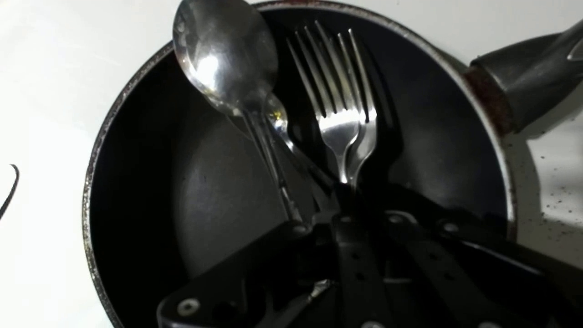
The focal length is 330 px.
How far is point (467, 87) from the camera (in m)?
0.157
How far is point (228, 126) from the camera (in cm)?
19.7
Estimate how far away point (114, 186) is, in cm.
17.3
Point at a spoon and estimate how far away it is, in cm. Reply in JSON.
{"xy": [223, 42], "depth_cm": 15.3}
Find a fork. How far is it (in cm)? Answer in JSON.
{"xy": [339, 117], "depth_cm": 17.7}
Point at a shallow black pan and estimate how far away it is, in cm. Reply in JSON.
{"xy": [181, 203], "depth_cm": 19.8}
